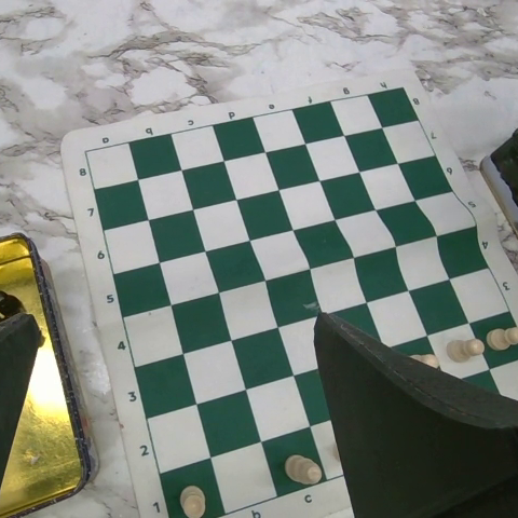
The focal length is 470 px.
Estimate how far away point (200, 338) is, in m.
0.347
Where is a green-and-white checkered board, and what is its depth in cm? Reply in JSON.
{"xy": [277, 207], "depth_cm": 38.5}
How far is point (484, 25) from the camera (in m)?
0.464
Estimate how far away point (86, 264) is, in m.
0.360
